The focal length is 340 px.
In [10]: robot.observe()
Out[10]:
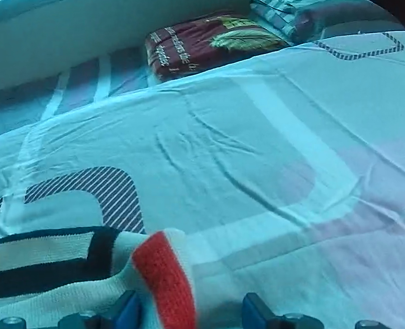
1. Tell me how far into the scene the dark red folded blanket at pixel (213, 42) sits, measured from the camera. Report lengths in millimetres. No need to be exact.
1155 mm
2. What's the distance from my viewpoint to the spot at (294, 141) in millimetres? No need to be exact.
255 mm
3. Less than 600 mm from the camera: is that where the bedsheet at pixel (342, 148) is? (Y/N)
Y
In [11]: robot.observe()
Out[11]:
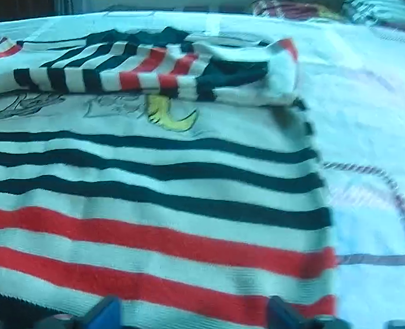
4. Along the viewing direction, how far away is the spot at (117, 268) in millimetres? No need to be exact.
188 mm
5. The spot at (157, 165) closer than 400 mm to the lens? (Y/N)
Y
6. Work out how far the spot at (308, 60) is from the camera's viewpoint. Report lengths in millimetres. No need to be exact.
495 mm
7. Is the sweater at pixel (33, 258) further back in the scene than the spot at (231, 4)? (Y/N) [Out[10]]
N
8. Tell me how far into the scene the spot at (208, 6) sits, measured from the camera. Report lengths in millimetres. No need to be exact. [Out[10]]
1698 mm
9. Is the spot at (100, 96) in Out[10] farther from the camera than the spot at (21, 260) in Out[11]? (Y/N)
Y
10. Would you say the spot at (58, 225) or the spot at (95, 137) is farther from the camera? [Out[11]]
the spot at (95, 137)
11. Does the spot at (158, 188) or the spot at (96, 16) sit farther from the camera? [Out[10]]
the spot at (96, 16)
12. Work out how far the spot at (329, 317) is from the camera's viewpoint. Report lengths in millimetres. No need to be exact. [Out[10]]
139 mm
